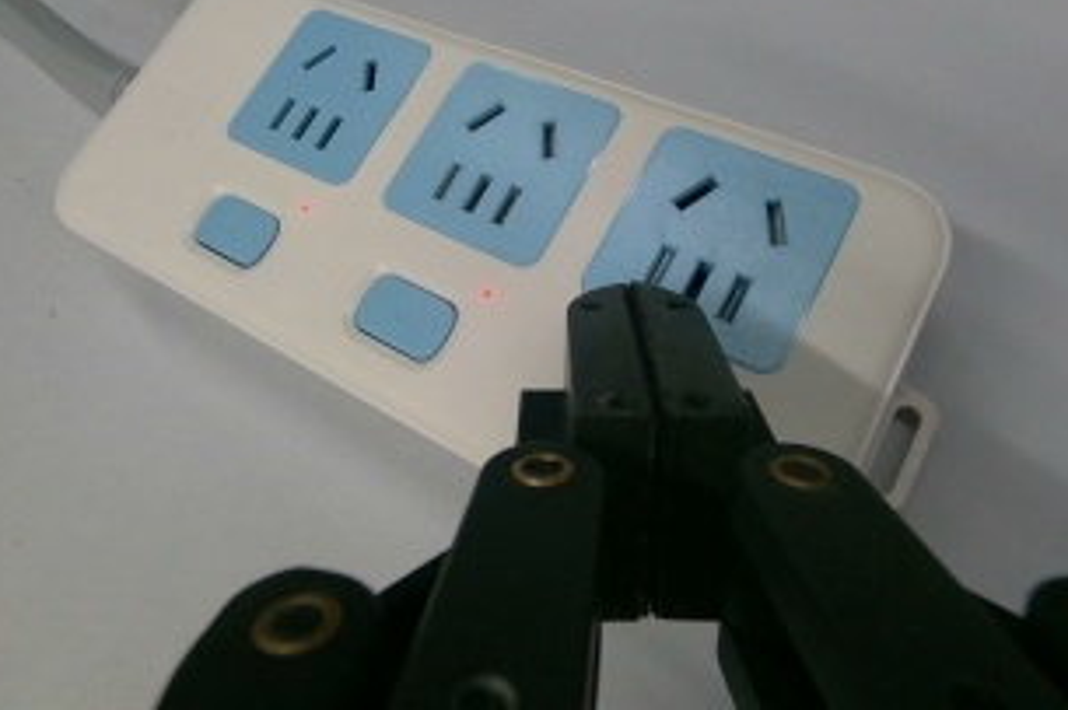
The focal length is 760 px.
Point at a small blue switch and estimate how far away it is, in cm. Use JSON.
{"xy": [404, 316], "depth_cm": 12.8}
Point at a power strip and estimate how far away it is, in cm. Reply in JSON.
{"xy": [365, 176], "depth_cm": 14.0}
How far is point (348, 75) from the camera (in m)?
0.15
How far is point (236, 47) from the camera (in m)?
0.16
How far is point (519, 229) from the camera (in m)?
0.13
